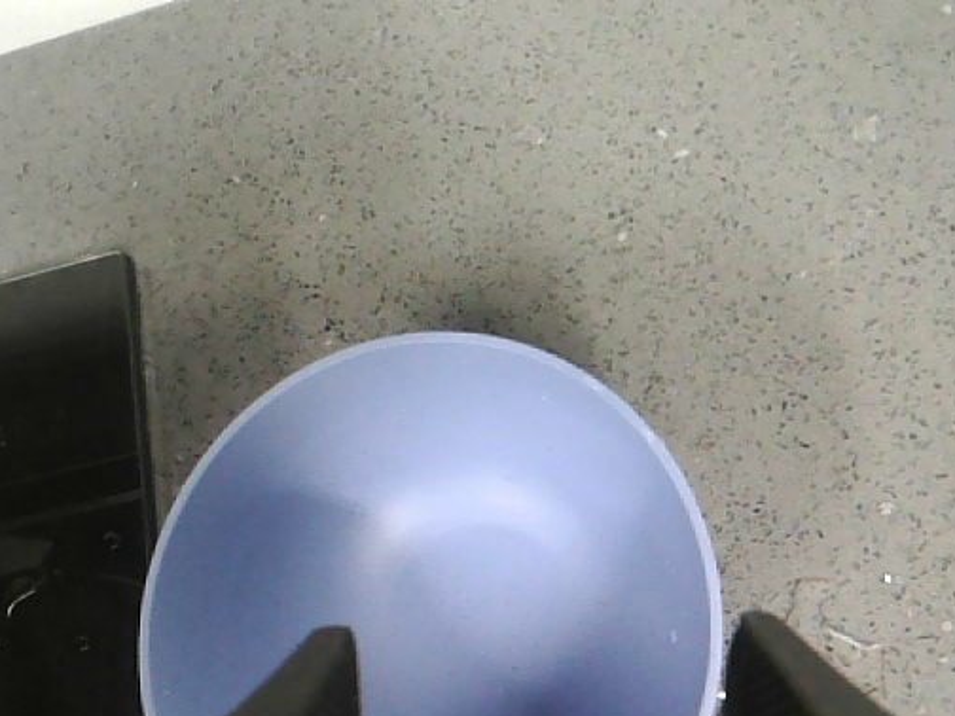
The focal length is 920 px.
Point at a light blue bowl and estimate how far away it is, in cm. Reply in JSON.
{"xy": [451, 497], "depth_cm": 30.6}
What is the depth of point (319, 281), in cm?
34.8
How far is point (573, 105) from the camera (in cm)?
35.0
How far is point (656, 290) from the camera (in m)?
0.325
